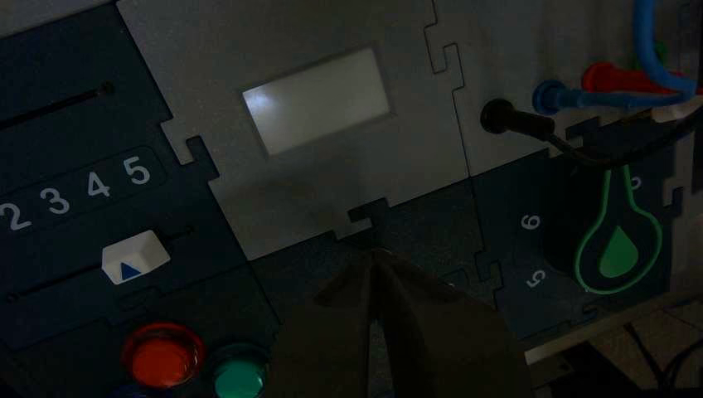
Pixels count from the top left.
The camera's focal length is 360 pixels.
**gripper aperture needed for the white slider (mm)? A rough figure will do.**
roughly 14 millimeters

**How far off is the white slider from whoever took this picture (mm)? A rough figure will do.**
roughly 120 millimeters

